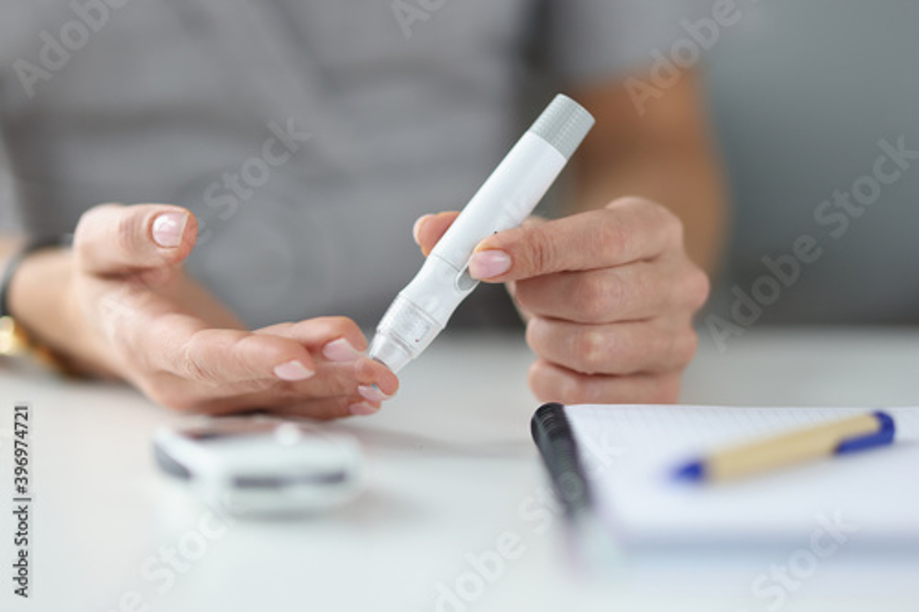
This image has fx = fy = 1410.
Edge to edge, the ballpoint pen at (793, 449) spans 1 centimetre.
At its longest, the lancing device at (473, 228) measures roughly 11 centimetres.
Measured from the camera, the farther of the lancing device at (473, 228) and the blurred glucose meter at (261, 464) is the lancing device.
